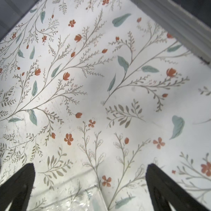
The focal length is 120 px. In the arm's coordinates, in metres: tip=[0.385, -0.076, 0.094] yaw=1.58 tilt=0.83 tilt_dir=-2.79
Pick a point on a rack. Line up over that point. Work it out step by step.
Rack: at (92, 200)
Where the gripper would land: (108, 157)
Gap right in the image ≈ -0.024 m
Gap up in the image ≈ -0.051 m
Image right, in the arm's axes = (cos(yaw), sin(yaw)) = (cos(1.58), sin(1.58)) = (-0.009, 1.000)
Image up, in the arm's axes = (-sin(yaw), cos(yaw)) = (-1.000, -0.009)
Move = gap right × image right + gap up × image up = -0.024 × (-0.009, 1.000) + (-0.051) × (-1.000, -0.009) = (0.051, -0.024) m
New position = tip + move = (0.385, -0.076) + (0.051, -0.024) = (0.436, -0.100) m
Distance to move = √(0.051² + (-0.024)²) = 0.056 m
Lined up to begin with (within 0.02 m)? 0.056 ≥ 0.02, so no
